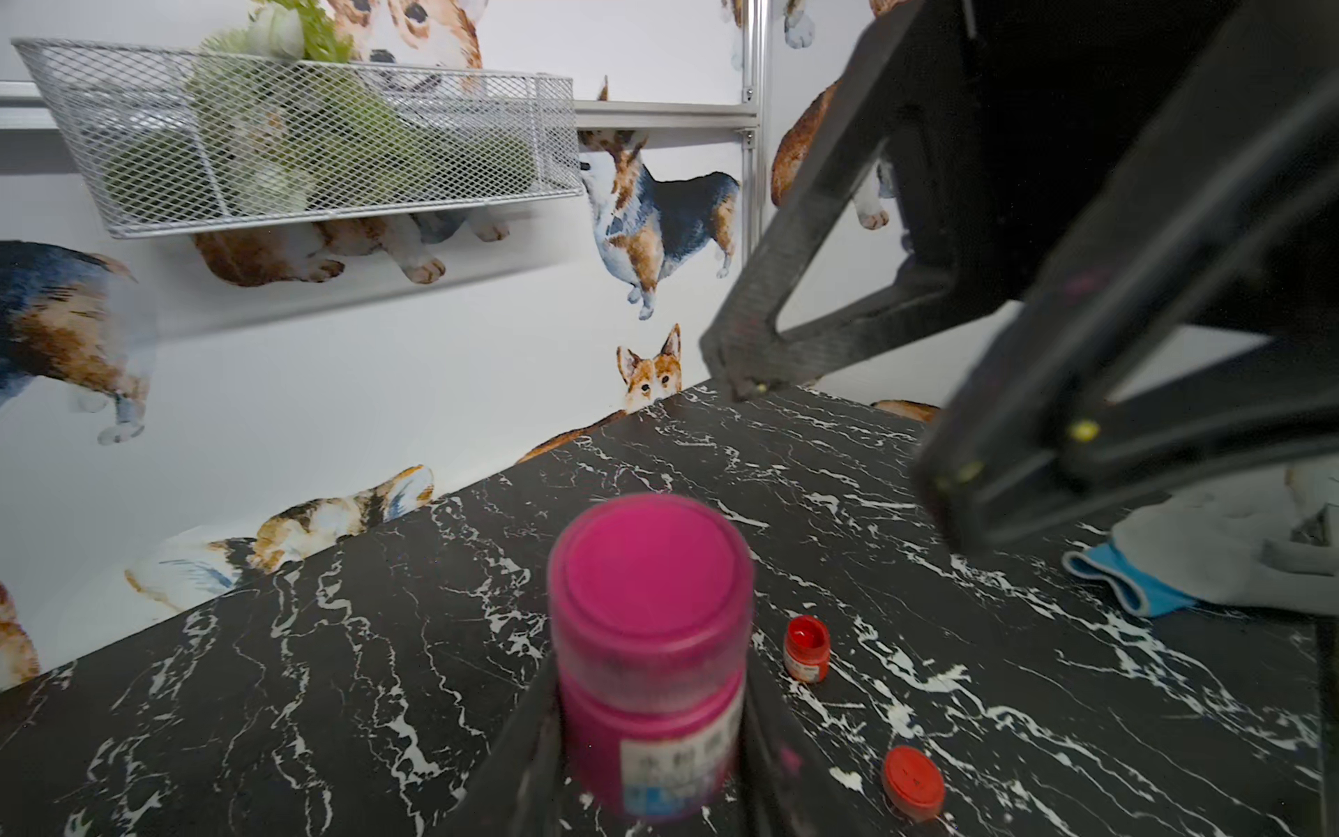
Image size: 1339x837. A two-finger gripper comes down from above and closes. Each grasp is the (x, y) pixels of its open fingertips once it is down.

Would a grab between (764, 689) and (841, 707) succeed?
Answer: No

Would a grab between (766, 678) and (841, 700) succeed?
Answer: No

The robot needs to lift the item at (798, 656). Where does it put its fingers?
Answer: [[771, 649], [842, 668]]

